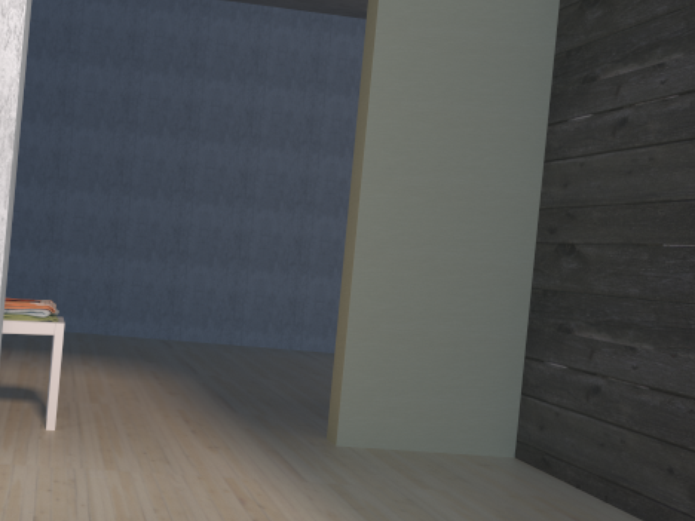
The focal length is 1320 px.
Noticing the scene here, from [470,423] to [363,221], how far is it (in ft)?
3.22

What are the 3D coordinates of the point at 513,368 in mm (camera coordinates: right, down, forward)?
(711, 467, 5671)

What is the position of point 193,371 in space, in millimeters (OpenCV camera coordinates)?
(-953, 691, 8126)

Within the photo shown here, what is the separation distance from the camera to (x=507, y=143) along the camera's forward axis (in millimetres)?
5644

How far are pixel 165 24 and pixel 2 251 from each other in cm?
922

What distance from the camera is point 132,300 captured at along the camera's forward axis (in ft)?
34.5

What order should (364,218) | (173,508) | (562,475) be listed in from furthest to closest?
(364,218)
(562,475)
(173,508)

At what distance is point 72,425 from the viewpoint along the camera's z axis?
536 centimetres

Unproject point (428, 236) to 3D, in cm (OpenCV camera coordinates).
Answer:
(34, -10, 558)

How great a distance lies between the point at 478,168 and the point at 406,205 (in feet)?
1.17

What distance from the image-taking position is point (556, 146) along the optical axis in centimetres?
556

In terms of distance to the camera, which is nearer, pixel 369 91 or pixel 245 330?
pixel 369 91

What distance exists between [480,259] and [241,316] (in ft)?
17.4

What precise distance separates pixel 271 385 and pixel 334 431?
7.37 ft

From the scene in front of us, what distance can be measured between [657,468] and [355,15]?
6.99m

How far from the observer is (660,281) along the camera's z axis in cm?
450

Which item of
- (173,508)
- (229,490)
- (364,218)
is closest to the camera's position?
(173,508)

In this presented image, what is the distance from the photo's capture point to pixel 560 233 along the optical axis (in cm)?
542

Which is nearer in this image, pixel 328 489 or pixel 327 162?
pixel 328 489

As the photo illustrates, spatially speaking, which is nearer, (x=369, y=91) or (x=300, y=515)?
(x=300, y=515)

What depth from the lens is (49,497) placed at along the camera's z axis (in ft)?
12.6

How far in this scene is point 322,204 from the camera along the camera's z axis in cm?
1084

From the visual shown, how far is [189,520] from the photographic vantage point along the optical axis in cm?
374
